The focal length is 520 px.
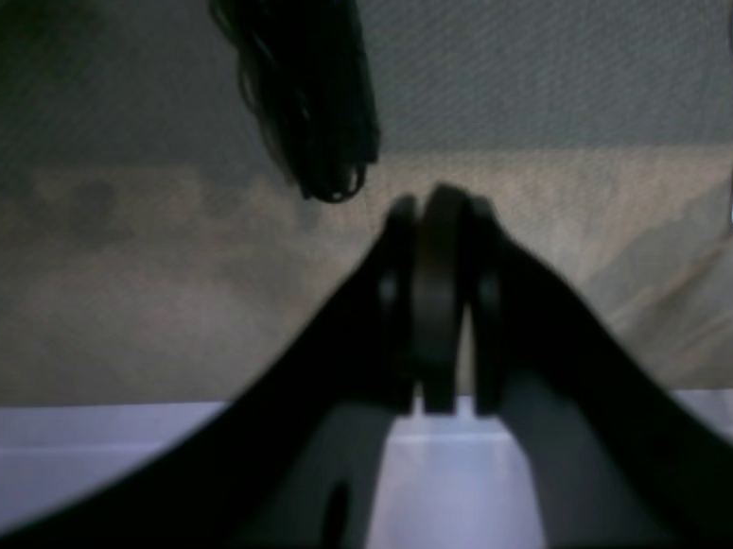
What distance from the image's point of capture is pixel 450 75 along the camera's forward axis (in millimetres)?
232

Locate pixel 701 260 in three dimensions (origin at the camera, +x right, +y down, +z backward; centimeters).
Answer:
(21.0, -0.9, -29.5)

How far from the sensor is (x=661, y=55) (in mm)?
217

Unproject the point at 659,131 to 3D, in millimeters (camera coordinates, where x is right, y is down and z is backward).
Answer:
(149, -73, -241)

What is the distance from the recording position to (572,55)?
0.220m

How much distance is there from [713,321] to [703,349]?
3.1cm

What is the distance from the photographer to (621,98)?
0.232 m

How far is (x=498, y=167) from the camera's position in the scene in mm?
263

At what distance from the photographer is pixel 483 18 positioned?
21.3 centimetres

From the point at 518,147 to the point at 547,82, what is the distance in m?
0.035

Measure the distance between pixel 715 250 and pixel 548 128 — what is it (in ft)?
0.478

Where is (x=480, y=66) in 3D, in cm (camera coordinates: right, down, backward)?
(5.2, -9.4, -22.8)

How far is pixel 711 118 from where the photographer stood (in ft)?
0.769

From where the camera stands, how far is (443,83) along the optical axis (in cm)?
23.5

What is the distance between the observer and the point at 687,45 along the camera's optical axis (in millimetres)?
212

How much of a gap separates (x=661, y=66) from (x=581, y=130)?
4.6 cm

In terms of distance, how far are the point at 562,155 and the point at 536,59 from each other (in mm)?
54
